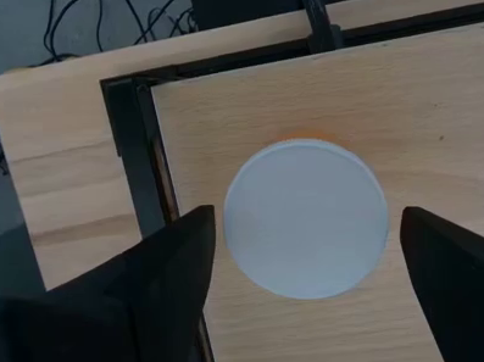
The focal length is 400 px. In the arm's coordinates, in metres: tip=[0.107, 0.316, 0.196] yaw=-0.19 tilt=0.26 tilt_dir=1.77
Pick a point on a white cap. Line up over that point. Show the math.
White cap: at (306, 200)
Where the gripper would land: (315, 228)
Offset right in the image ≈ -0.003 m
Offset up in the image ≈ 0.011 m
Image right, in the arm's axes = (cos(yaw), sin(yaw)) = (cos(-0.19), sin(-0.19)) = (0.982, -0.189)
Image up, in the arm's axes = (-sin(yaw), cos(yaw)) = (0.189, 0.982)
Move = offset right × image right + offset up × image up = -0.003 × (0.982, -0.189) + 0.011 × (0.189, 0.982) = (-0.001, 0.011) m
Target = tip + move = (0.107, 0.316) + (-0.001, 0.011) = (0.106, 0.327) m
Distance to move = √((-0.001)² + 0.011²) = 0.011 m
Lined up to begin with (within 0.02 m)? 0.011 < 0.02, so yes
